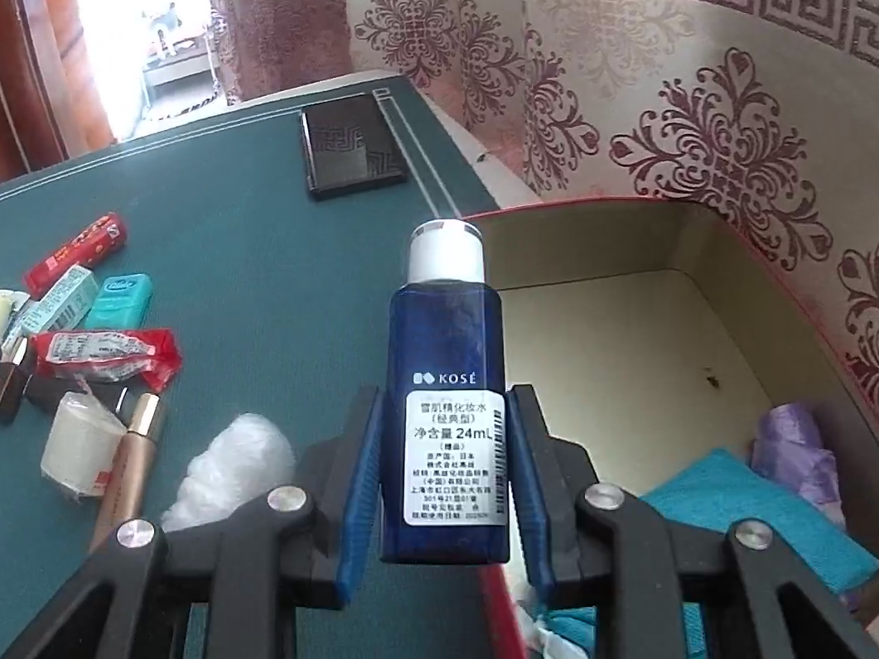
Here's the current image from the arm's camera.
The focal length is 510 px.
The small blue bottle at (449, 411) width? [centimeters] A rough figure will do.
about 3 cm
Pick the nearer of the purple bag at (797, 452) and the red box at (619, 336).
the purple bag
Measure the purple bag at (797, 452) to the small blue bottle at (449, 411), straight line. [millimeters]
about 179 mm
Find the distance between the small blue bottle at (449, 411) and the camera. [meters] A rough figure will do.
about 0.11 m
